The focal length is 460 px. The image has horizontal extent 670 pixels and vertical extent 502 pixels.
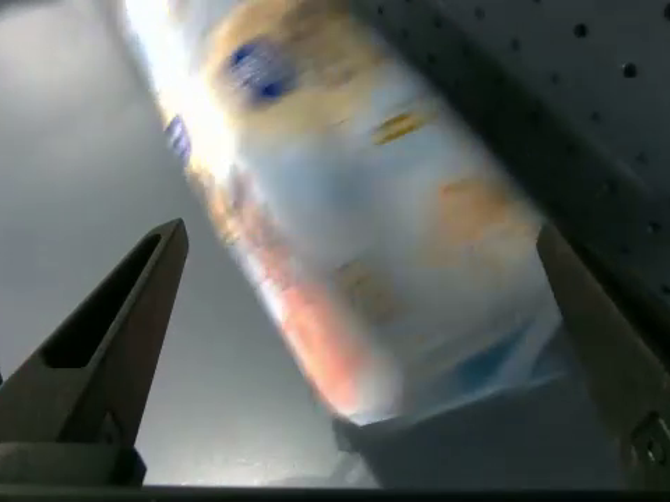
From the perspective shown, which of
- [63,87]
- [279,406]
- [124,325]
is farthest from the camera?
[63,87]

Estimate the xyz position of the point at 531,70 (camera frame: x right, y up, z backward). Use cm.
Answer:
(8.7, 8.1, -20.4)

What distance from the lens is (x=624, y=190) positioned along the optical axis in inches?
7.68

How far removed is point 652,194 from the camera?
184 millimetres

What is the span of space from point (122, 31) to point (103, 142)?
3.62 inches

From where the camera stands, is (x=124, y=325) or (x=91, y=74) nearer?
(x=124, y=325)

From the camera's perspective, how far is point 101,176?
0.264m

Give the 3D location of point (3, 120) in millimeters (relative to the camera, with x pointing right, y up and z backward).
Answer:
(-211, 83, -283)

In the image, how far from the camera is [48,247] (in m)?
0.249

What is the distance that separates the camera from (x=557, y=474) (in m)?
0.199

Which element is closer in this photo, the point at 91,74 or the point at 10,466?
the point at 10,466

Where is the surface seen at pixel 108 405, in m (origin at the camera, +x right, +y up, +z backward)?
(-0.041, -0.028, -0.081)

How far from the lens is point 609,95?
177 millimetres

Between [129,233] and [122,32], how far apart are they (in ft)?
0.506

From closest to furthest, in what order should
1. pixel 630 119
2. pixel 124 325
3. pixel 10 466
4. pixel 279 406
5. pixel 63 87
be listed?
1. pixel 10 466
2. pixel 124 325
3. pixel 630 119
4. pixel 279 406
5. pixel 63 87

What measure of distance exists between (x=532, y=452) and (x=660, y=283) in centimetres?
9.5

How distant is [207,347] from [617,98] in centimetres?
20.7

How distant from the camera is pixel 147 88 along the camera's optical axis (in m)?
0.285

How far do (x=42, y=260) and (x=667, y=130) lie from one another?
0.296 meters

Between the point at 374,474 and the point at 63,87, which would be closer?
the point at 374,474

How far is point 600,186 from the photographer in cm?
20.5

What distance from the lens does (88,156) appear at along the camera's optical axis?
0.883 feet

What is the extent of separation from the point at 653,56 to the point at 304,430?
199mm
